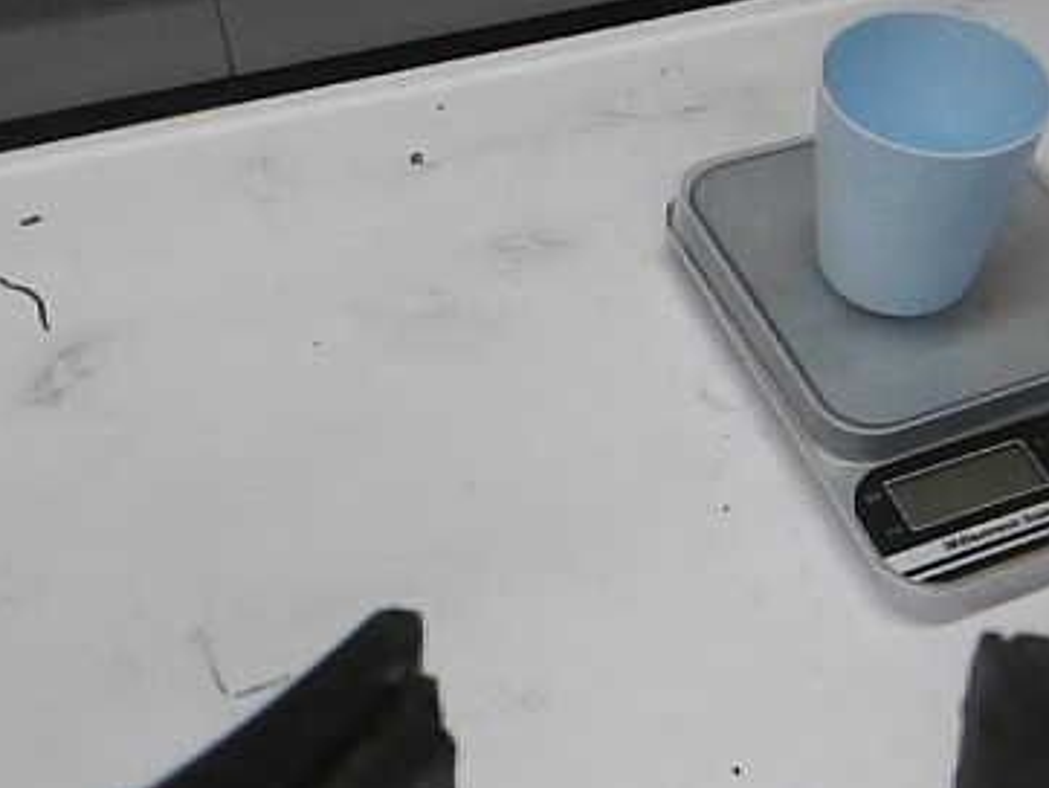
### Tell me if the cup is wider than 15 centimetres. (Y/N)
N

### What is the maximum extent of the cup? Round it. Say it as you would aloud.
ten centimetres

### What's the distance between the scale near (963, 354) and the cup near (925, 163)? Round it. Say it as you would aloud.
eight centimetres

